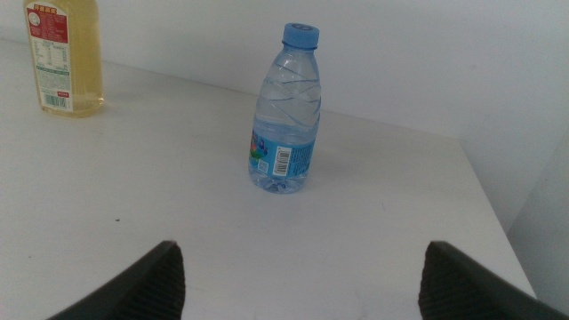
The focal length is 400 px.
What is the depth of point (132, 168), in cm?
41.4
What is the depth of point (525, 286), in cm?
36.0
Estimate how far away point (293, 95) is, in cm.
37.1
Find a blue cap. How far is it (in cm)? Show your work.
Pixel: (300, 34)
Endpoints: (283, 32), (317, 39)
Apparent span = sqrt((317 - 283)**2 + (39 - 32)**2) = 35 px
True span ~ 3.0 cm
Distance = focal length * true span / apparent span = 400 * 3.0 / 35 = 34.3 cm
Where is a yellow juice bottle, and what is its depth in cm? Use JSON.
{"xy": [62, 20], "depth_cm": 41.8}
